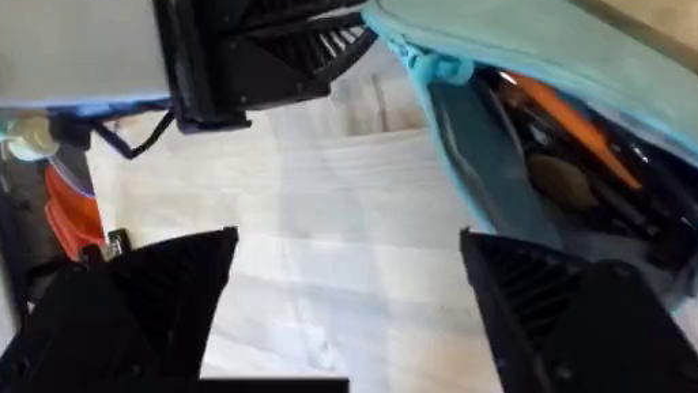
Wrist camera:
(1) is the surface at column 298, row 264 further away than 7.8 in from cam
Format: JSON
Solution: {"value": true}
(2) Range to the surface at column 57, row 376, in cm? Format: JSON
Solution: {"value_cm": 10.6}
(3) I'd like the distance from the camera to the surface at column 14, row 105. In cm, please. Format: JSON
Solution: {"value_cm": 23.2}
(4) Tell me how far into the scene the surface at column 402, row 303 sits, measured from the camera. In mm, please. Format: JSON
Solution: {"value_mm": 409}
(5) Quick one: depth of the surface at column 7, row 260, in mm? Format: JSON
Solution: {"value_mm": 1681}
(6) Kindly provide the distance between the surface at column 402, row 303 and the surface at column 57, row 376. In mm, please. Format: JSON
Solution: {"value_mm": 324}
